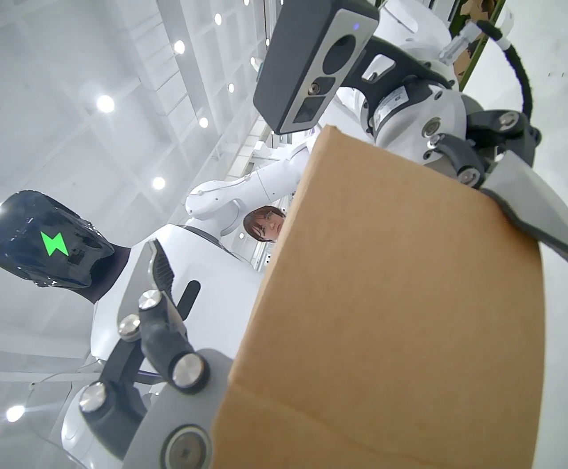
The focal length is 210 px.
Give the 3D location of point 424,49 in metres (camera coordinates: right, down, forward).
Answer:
(0.115, -0.134, 0.143)

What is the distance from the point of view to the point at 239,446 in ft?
0.141

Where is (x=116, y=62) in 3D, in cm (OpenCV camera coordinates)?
(-259.2, -272.2, 324.6)

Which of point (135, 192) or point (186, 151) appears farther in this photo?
point (186, 151)

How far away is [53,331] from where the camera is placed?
3207mm

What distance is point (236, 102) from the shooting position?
568.3 cm

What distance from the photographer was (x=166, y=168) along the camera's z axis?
4.453 m

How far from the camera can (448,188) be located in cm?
6.3

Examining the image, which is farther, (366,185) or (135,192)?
(135,192)

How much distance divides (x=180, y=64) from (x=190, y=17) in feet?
2.945

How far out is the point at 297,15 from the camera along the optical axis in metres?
0.079

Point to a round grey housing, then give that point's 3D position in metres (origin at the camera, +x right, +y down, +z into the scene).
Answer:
(426, 106), at (0.094, -0.074, 0.121)

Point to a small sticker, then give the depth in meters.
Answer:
[396,99], 0.141 meters

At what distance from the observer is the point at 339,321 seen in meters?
0.051

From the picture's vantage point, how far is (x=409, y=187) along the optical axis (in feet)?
0.200

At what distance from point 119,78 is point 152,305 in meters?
4.885

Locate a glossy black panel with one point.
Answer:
[26, 222]

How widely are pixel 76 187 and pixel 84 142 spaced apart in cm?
74.2

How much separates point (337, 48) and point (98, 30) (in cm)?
485.5

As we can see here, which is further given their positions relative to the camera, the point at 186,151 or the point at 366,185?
the point at 186,151
